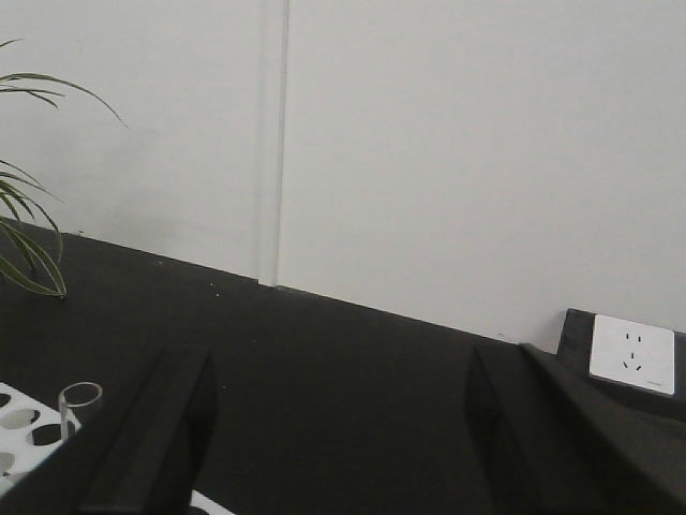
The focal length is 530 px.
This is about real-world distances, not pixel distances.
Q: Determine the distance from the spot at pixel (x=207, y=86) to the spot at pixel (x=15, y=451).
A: Roughly 61.1 cm.
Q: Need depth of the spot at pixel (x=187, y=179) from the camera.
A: Its depth is about 86.9 cm.
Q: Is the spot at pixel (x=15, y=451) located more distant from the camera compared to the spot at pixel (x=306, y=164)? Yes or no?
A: no
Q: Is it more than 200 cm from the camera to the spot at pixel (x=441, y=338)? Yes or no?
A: no
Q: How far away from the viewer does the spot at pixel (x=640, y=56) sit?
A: Maybe 58.7 cm.
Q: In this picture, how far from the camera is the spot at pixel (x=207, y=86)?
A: That's 80.9 cm.
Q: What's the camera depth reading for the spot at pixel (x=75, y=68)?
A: Depth: 89.9 cm.
